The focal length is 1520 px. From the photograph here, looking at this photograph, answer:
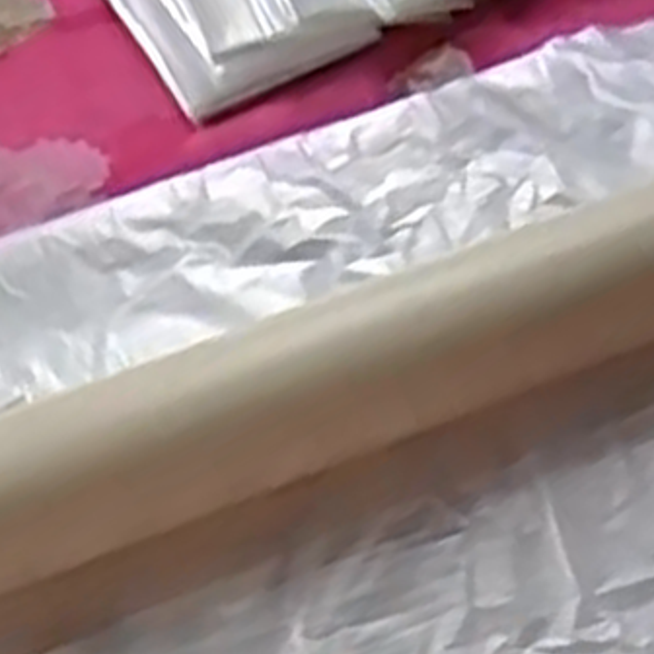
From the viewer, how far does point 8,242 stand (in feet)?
1.340

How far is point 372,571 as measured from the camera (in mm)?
368

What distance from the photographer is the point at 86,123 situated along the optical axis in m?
0.436

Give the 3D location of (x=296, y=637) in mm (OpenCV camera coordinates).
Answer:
(-7, 74, 358)

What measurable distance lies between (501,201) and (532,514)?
0.095 metres

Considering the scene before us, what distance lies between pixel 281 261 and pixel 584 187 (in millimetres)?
88

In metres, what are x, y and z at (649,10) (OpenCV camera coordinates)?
(0.097, -0.095, 0.466)

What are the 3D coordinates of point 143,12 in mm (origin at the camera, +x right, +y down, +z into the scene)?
(-54, -92, 450)

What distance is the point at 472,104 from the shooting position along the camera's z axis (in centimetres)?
43.9

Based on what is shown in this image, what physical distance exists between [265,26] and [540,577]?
177 mm

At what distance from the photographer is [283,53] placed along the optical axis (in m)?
0.441

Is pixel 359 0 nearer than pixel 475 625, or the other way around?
pixel 475 625

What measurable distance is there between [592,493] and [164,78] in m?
0.172

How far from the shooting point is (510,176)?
16.87 inches

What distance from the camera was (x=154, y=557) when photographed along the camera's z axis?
36.4 centimetres

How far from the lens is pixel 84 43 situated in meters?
0.449

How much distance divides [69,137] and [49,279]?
5.2 cm

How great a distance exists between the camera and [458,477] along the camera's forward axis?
0.377 m

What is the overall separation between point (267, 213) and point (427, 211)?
0.044 m
